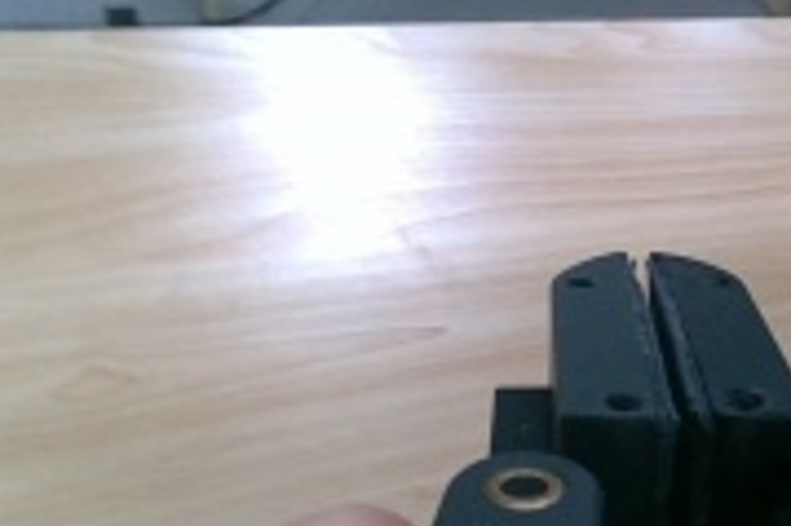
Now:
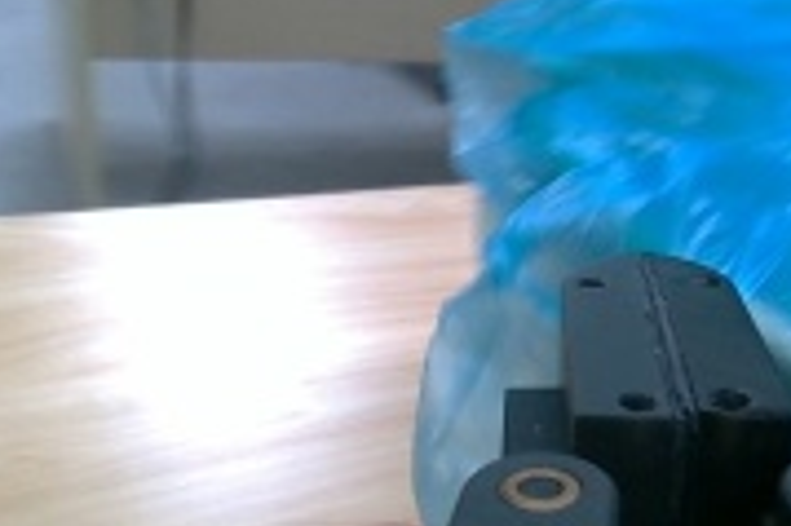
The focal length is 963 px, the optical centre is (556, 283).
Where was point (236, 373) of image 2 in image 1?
[360, 268]
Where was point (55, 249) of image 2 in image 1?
[150, 78]
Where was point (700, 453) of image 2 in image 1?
on the gripper
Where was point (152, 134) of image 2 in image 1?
out of view
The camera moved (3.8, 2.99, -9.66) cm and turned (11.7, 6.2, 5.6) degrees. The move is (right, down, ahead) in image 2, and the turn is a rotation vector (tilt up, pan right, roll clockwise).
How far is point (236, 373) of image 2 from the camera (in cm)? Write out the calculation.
Same point in image 1: (360, 268)
Lens distortion: small
With the camera's turn undone = (360, 268) rotated by (-11.7, -6.2, -5.6) degrees = (253, 495)
Shift in y = 495 - 373 = 122 px
Pixels from centre = 495 - 283 = 212 px
Depth = (focal length · move down - pixels from centre · move ahead) / shift = (963 · 2.99 - 212 · (-9.66)) / 122 = (2879.37 - (-2047.92)) / 122 = 4927.29 / 122 = 40.4 cm
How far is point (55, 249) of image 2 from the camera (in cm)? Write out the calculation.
Same point in image 1: (150, 78)
Lens distortion: small
With the camera's turn undone = (150, 78) rotated by (-11.7, -6.2, -5.6) degrees = (20, 319)
Shift in y = 319 - 249 = 70 px
Pixels from centre = 319 - 283 = 36 px
Depth = (focal length · move down - pixels from centre · move ahead) / shift = (963 · 2.99 - 36 · (-9.66)) / 70 = (2879.37 - (-347.76)) / 70 = 3227.13 / 70 = 46.1 cm
